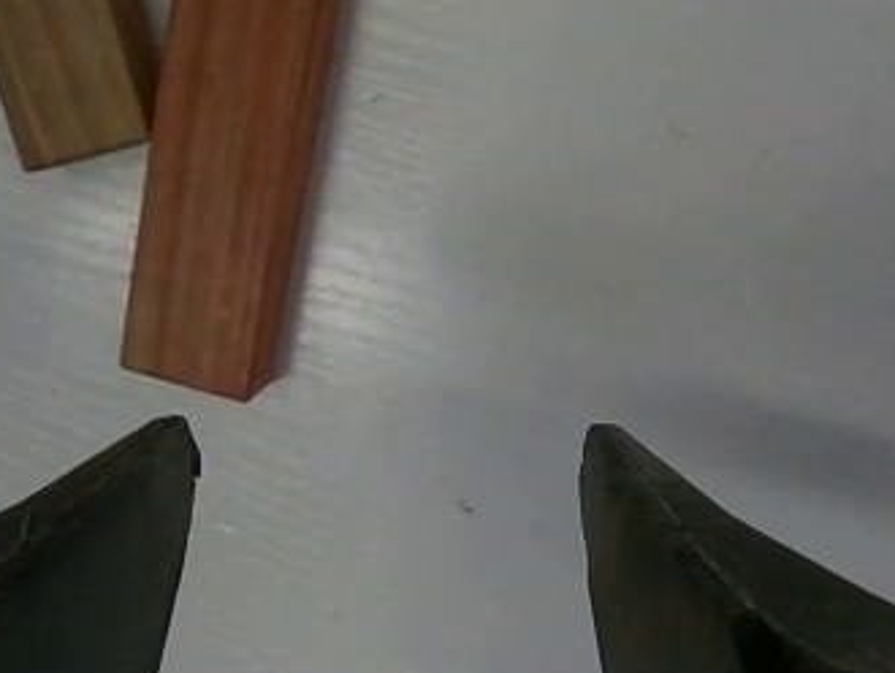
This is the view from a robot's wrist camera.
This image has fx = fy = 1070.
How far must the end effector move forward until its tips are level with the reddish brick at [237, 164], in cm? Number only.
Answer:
7.5
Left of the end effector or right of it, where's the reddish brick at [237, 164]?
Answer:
left
